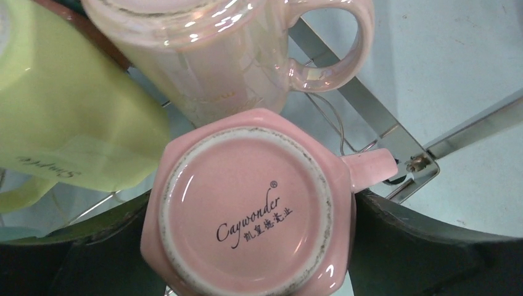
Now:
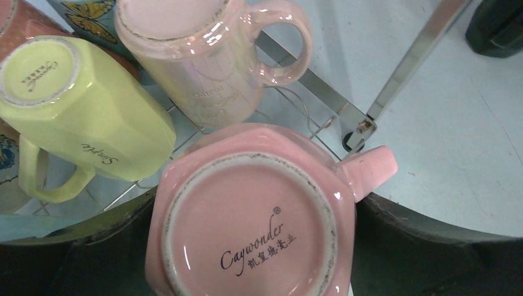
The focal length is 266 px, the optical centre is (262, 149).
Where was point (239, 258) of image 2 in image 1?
moved
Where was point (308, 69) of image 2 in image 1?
[354, 77]
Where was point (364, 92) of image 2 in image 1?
[412, 108]
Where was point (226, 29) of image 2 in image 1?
[249, 7]
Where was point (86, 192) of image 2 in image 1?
[52, 200]
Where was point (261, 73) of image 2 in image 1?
[290, 73]
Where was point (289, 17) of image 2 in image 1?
[346, 0]
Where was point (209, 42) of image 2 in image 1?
[220, 25]
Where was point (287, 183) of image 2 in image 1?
moved
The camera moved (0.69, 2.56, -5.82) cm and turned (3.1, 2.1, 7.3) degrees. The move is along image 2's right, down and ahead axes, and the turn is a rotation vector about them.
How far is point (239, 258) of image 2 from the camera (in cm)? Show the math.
In image 1: it moved, so can't triangulate
Depth: about 6.9 cm
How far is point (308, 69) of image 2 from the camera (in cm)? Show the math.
In image 1: (354, 77)
Lens distortion: small
Corrected for the turn = (354, 77) rotated by (-3.1, -2.1, -7.3) degrees = (333, 83)
Disparity in x = 333 - 308 = 25 px
Pixels from centre = 333 - 262 = 71 px
Depth = (focal length * move right - pixels from centre * move ahead) / disparity = (266 * 0.69 - 71 * (-5.82)) / 25 = (183.54 - (-413.22)) / 25 = 596.76 / 25 = 23.9 cm
